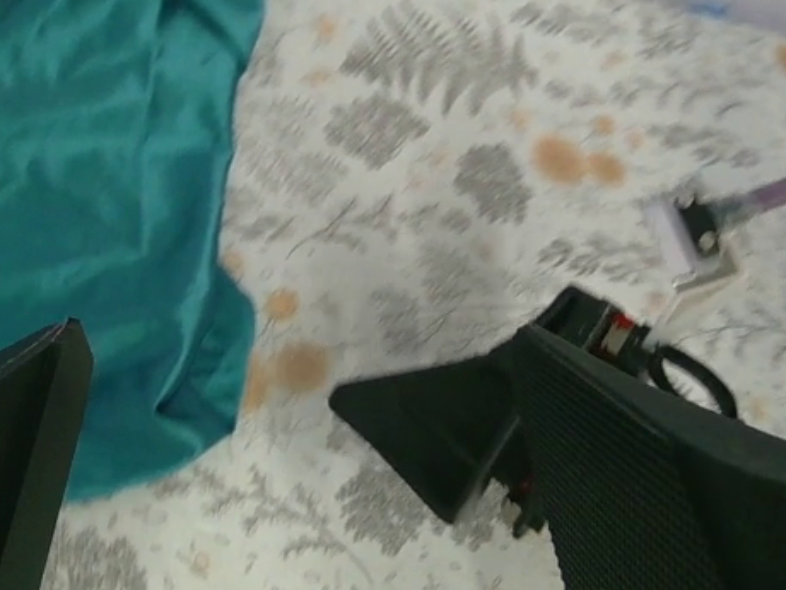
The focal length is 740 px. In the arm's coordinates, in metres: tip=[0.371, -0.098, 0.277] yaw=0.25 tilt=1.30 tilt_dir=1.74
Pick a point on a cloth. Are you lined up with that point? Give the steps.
Cloth: at (28, 52)
Spot straight below the gripper: (166, 472)
Offset right in the picture ≈ -0.098 m
Offset up in the picture ≈ 0.225 m
Picture right, in the arm's axes = (cos(yaw), sin(yaw)) = (cos(0.25), sin(0.25)) = (0.969, 0.247)
Picture up, in the arm's axes = (-sin(yaw), cos(yaw)) = (-0.247, 0.969)
Move = offset right * picture right + offset up * picture up = -0.098 * (0.969, 0.247) + 0.225 * (-0.247, 0.969) = (-0.151, 0.194) m
Goal = tip + move = (0.371, -0.098) + (-0.151, 0.194) = (0.220, 0.096) m
Distance to move = sqrt((-0.151)^2 + 0.194^2) = 0.246 m
Lined up (within 0.02 m)? 0.246 >= 0.02, so no
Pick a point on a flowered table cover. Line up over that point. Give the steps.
Flowered table cover: at (480, 100)
Spot straight below the gripper: (166, 472)
Offset right in the picture ≈ 0.206 m
Offset up in the picture ≈ 0.266 m
Picture right, in the arm's axes = (cos(yaw), sin(yaw)) = (cos(0.25), sin(0.25)) = (0.969, 0.247)
Picture up, in the arm's axes = (-sin(yaw), cos(yaw)) = (-0.247, 0.969)
Move = offset right * picture right + offset up * picture up = 0.206 * (0.969, 0.247) + 0.266 * (-0.247, 0.969) = (0.134, 0.309) m
Goal = tip + move = (0.371, -0.098) + (0.134, 0.309) = (0.505, 0.211) m
Distance to move = sqrt(0.134^2 + 0.309^2) = 0.337 m
Lined up before moving (within 0.02 m)? 0.337 >= 0.02, so no
